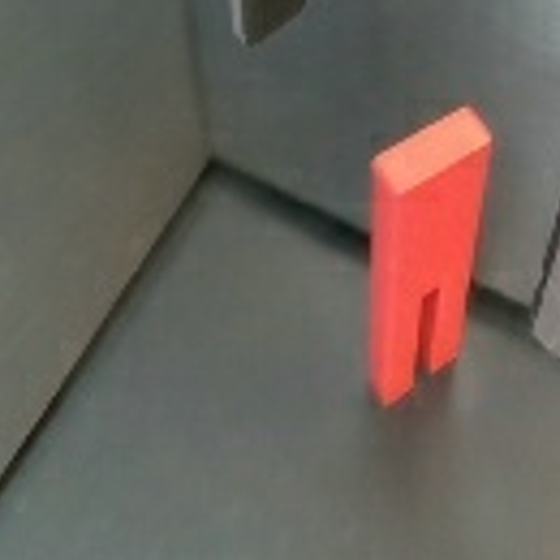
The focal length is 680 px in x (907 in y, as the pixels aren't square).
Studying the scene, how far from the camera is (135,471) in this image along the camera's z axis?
0.951ft

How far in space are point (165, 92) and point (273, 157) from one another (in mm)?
60

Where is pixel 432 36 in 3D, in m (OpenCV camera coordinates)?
(0.072, -0.085, 0.309)

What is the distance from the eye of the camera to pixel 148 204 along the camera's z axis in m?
0.34

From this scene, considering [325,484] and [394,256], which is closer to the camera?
[394,256]

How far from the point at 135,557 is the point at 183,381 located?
62mm

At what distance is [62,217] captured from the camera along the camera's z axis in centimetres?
31.2

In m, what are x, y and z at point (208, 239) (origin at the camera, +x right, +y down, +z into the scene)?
(-0.035, -0.015, 0.346)

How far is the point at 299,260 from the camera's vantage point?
0.34m

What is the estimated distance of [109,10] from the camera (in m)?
0.34

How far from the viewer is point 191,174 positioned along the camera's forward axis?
1.165 feet

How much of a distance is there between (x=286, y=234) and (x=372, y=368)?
0.08m

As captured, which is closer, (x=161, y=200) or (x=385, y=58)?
(x=385, y=58)

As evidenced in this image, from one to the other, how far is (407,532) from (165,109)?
7.70 inches

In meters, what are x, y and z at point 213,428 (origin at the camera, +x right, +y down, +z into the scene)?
(-0.028, 0.048, 0.296)

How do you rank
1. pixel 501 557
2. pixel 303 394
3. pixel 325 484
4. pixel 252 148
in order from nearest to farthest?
pixel 501 557, pixel 325 484, pixel 303 394, pixel 252 148

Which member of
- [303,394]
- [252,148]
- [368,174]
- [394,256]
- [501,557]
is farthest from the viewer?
[252,148]

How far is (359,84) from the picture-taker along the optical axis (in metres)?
0.33

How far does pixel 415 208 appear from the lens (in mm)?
223

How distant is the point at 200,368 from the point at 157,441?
0.102 feet

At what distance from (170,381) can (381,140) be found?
12.9cm

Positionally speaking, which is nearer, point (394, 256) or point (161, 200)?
point (394, 256)

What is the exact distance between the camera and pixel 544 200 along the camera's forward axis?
29.1 centimetres
